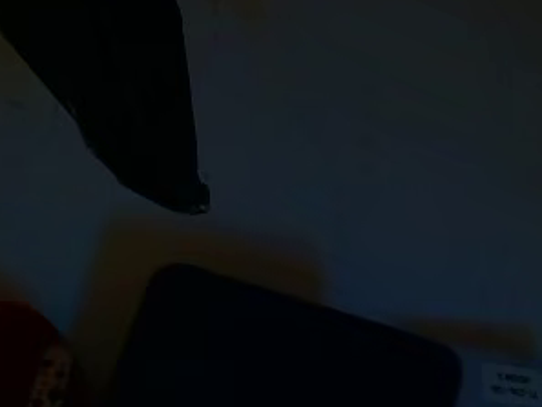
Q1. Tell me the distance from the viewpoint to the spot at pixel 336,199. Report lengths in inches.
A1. 8.2 in.

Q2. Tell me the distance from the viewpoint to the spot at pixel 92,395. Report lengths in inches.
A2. 6.2 in.

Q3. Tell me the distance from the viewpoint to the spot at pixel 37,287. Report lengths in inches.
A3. 6.4 in.

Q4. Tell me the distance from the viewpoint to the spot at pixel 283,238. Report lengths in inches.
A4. 7.7 in.

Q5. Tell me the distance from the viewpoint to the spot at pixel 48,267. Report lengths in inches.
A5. 6.5 in.

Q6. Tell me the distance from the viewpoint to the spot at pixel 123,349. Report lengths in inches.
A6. 6.4 in.

